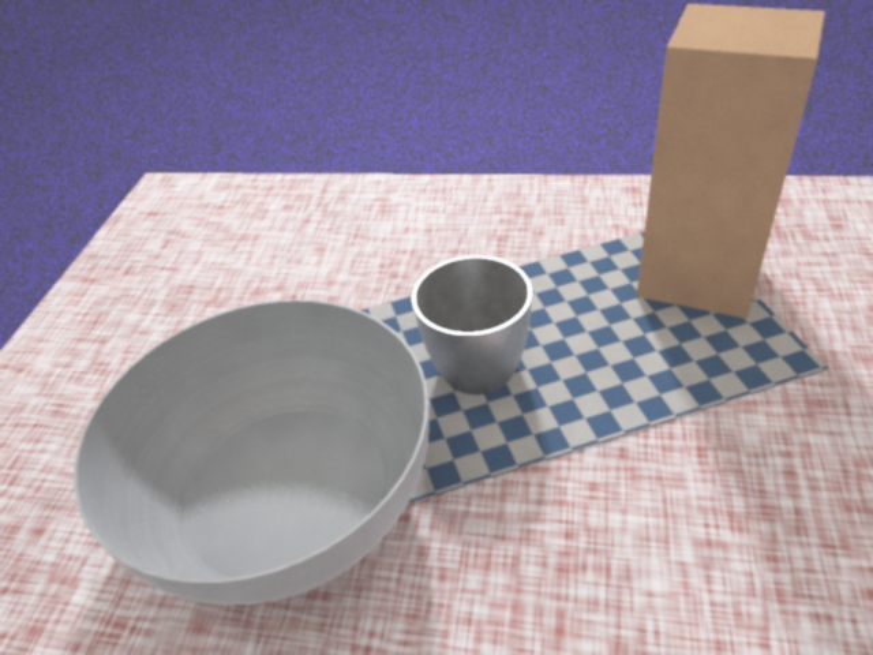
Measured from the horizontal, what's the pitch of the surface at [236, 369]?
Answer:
approx. 62°
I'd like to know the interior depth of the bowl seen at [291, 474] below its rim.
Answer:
approx. 79 mm
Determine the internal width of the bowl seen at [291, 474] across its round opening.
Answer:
approx. 213 mm
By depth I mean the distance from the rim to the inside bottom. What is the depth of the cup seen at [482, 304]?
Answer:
approx. 71 mm
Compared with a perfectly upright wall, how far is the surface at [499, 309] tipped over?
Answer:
approx. 11°
